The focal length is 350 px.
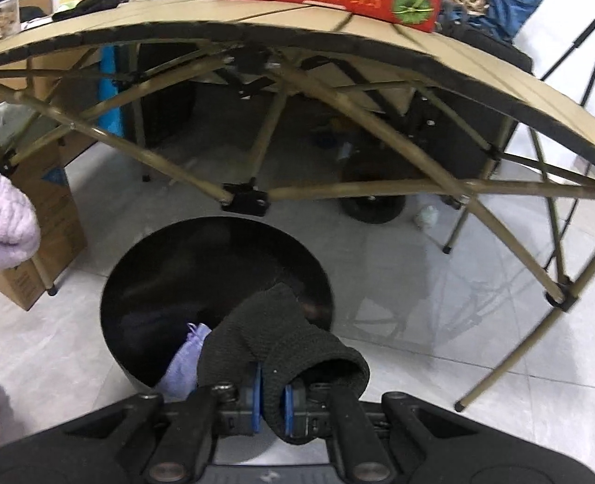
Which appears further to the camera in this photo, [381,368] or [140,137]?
[140,137]

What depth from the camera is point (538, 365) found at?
61.9 cm

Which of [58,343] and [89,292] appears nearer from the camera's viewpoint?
[58,343]

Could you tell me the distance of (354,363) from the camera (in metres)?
0.127

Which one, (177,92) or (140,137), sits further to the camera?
(177,92)

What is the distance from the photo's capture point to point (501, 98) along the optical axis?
15.9cm

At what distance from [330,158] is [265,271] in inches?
30.25

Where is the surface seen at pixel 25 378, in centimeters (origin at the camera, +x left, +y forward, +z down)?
(48.1, 43.4, 22.5)

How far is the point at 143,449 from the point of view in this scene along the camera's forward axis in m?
0.062

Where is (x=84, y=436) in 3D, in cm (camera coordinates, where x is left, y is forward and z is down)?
(4.8, 5.8, 4.2)

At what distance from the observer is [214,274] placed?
42.6 centimetres

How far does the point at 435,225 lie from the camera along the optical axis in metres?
0.922

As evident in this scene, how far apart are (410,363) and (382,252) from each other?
0.289 meters

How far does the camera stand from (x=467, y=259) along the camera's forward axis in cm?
84.3

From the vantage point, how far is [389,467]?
2.06 inches

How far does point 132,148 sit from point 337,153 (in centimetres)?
88.9

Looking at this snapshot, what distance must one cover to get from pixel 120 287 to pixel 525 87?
0.426m
